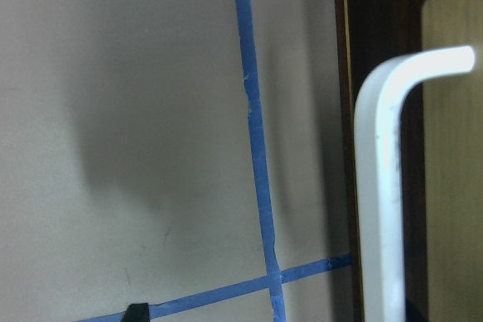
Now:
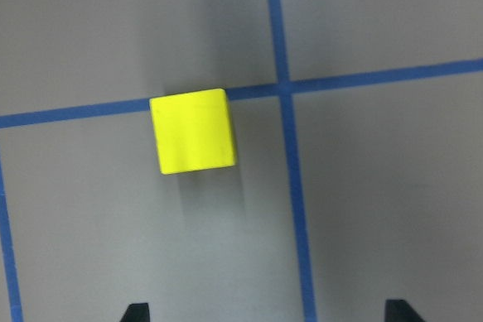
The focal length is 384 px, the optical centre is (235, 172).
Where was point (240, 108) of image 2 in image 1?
out of view
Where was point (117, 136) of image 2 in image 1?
out of view
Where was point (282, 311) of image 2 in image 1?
out of view
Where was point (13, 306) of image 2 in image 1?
out of view
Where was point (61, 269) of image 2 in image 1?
out of view
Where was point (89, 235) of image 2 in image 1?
out of view
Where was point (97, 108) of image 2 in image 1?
out of view
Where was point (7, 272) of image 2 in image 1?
out of view
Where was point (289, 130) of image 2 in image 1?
out of view
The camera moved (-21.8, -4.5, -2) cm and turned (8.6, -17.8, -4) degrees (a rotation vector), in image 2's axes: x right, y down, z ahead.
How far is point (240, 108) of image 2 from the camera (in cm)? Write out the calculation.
Same point in image 1: out of view, so can't triangulate
Depth ≈ 28.3 cm
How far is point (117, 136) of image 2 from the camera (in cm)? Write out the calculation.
Same point in image 1: out of view, so can't triangulate
Depth ≈ 28.8 cm
